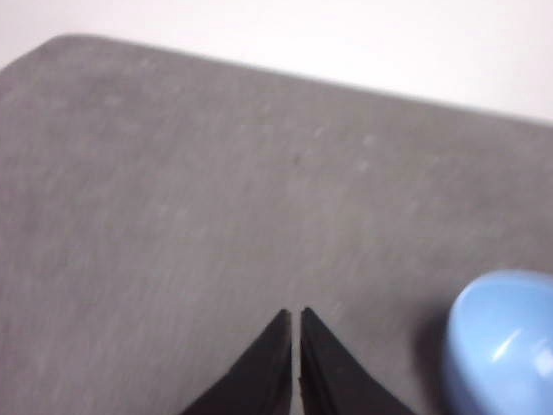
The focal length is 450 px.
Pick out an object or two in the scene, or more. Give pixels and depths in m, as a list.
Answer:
- blue bowl (529,363): 0.291 m

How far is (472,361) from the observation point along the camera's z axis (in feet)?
0.922

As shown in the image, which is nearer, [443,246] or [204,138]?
[443,246]

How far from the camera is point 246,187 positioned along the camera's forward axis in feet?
1.408

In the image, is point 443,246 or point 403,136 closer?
point 443,246

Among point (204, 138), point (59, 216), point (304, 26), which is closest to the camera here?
point (59, 216)

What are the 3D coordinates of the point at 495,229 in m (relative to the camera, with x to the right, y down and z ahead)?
(0.221, 0.022, 0.450)

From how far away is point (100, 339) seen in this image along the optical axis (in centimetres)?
26.5

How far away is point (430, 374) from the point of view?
0.288 meters

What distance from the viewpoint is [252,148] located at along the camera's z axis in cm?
49.8

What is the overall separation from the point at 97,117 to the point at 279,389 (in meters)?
0.457

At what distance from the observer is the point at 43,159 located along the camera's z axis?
406 mm

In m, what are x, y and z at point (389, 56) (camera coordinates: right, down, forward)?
(0.172, -0.230, 0.690)

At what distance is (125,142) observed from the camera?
45.6 centimetres

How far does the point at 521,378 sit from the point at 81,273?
0.957ft

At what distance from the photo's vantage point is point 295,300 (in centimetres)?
31.8

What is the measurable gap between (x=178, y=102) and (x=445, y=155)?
342 mm

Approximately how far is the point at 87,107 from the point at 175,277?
278 millimetres
